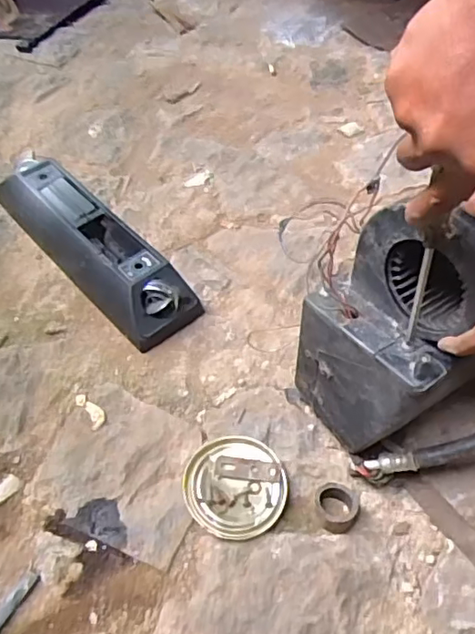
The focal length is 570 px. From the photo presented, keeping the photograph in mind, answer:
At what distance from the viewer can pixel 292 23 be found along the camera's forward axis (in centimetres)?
131.0

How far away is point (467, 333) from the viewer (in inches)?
17.16

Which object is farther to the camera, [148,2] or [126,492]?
[148,2]

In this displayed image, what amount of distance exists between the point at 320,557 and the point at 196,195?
0.585m

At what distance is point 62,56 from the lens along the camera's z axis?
3.899 ft

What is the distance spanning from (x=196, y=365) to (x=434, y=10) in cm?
49.1

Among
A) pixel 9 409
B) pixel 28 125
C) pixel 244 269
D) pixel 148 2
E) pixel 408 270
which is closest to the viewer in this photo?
pixel 408 270

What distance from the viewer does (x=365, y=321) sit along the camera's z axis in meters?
0.517

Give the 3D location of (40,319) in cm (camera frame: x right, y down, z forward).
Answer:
(-25.5, 0.3, 73.7)

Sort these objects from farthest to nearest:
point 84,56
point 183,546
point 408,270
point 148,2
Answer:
point 148,2, point 84,56, point 183,546, point 408,270

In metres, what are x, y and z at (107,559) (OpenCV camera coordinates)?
(-0.124, 0.232, 0.545)

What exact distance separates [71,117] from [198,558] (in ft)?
2.699

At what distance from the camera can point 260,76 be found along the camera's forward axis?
118.2cm

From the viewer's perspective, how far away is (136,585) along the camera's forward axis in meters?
0.532

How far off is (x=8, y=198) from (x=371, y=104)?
0.691 m

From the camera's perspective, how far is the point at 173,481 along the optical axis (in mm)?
595

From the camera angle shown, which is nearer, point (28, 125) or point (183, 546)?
point (183, 546)

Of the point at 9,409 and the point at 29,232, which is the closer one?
the point at 9,409

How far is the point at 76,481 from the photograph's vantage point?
0.585 m

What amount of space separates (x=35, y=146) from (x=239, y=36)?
578mm

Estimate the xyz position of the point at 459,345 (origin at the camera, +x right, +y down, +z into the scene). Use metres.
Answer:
(0.173, 0.022, 0.444)

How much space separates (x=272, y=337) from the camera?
71.5cm

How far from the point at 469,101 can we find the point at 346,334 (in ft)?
0.847
